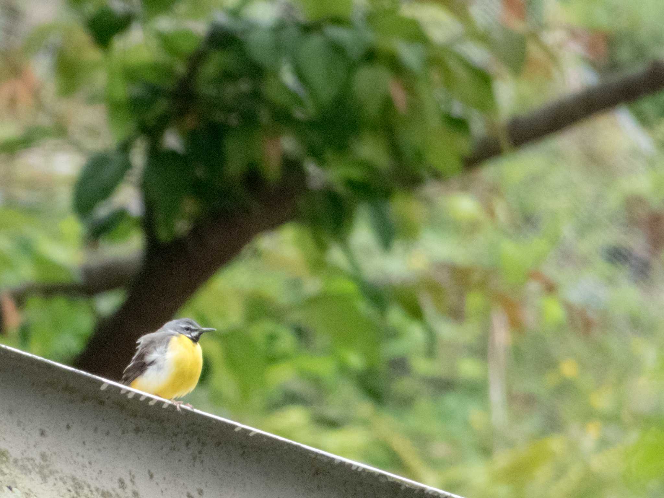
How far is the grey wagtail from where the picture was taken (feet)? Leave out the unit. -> 4.0
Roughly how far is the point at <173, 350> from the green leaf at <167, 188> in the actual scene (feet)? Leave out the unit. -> 1.9
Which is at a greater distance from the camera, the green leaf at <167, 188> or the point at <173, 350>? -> green leaf at <167, 188>
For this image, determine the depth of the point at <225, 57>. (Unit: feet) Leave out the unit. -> 6.0
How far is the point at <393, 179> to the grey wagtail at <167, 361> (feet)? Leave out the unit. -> 3.0
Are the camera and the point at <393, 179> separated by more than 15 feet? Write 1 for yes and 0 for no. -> 0
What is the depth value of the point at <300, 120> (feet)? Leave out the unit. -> 6.1
